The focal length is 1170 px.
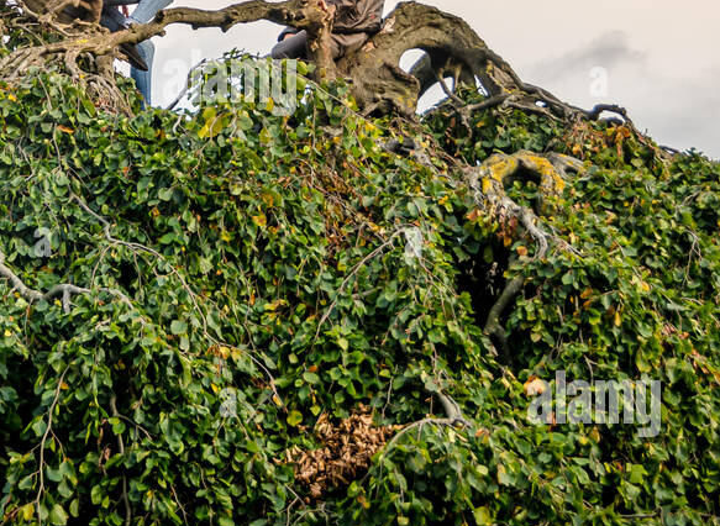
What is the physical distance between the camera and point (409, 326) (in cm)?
488

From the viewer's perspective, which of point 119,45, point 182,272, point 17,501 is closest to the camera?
point 17,501

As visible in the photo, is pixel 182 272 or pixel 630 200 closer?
pixel 182 272

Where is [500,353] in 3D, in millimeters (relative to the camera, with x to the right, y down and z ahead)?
(635, 407, 5512)

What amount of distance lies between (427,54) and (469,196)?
2.67 meters

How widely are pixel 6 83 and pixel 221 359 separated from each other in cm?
178

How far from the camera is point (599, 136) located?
23.2 ft

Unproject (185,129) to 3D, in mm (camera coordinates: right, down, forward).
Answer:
(-798, -613, 5296)

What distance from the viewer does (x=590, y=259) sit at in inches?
201

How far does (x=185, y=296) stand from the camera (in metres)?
4.77

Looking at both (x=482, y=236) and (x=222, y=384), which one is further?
(x=482, y=236)

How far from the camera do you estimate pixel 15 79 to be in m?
5.40

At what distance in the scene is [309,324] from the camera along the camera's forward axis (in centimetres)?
505

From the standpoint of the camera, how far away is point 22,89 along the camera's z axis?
531 centimetres

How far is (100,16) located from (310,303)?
99.5 inches

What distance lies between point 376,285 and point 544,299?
0.75m

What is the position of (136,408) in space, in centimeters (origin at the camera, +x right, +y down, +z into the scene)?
(-82, 53, 431)

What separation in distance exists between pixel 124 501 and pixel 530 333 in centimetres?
197

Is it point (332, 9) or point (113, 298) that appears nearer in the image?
point (113, 298)

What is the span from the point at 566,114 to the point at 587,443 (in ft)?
9.63

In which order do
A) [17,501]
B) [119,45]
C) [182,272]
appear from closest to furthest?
[17,501], [182,272], [119,45]

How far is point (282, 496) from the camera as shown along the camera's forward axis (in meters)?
4.52

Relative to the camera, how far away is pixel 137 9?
21.9 feet
